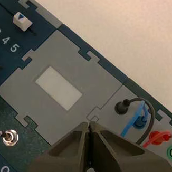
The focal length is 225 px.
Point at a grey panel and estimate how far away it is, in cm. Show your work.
Position in the image: (58, 87)
Edges: (19, 121), (93, 54)
Size in pixels = √((93 - 19)² + (121 - 54)²) = 100 px
Real size ≈ 10.9 cm
Depth = focal length × real size / size in pixels = 225 × 10.9 / 100 = 24.5 cm
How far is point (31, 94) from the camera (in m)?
0.245
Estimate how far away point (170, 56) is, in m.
0.340
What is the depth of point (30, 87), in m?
0.246
